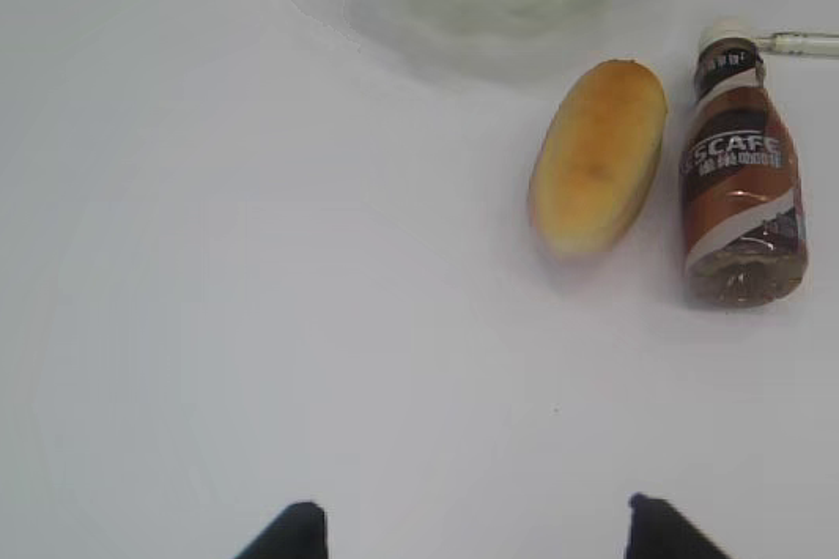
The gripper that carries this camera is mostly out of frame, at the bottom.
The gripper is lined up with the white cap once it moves six inches right and three inches up.
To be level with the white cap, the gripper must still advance fourteen inches.
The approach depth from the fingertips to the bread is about eleven inches.
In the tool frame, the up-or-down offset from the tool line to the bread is one inch up.
